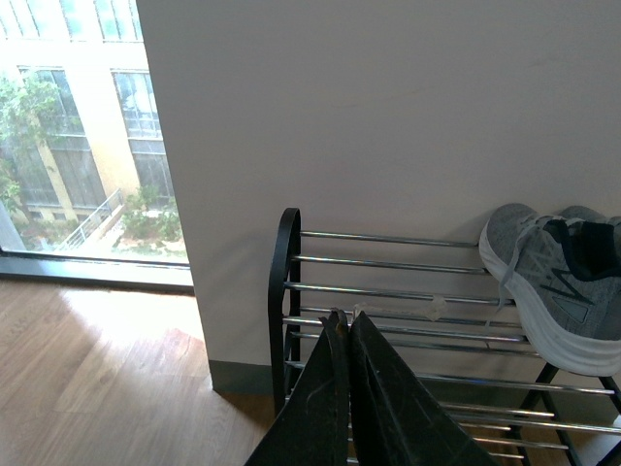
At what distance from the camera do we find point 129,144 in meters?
1.07

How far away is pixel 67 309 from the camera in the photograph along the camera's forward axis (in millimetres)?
1176

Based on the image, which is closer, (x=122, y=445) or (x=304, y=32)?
(x=304, y=32)

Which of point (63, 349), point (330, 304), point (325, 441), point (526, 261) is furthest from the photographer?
point (63, 349)

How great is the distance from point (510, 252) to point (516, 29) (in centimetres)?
25.0

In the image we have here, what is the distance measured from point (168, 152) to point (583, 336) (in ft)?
1.74

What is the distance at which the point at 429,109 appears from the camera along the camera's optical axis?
1.586 ft

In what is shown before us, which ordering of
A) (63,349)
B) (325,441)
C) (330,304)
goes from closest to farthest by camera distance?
(325,441), (330,304), (63,349)

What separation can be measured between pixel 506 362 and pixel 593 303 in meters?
0.43

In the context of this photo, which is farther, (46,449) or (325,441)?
(46,449)

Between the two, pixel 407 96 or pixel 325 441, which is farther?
pixel 407 96

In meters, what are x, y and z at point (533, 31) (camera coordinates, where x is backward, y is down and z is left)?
(-0.425, -0.230, -0.247)

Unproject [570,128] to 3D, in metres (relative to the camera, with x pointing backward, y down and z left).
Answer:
(-0.482, -0.138, -0.326)

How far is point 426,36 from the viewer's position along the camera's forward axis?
437 millimetres

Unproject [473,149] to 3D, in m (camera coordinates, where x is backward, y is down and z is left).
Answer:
(-0.506, -0.118, -0.214)

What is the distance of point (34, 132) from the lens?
42.56 inches

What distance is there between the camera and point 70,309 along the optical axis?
3.857ft

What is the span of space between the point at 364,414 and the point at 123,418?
0.96 metres

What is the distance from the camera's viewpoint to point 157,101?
1.655 ft

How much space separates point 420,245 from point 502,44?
0.28m

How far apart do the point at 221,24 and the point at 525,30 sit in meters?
0.34

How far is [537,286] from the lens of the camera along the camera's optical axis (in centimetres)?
39.0

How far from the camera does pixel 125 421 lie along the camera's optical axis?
0.85m
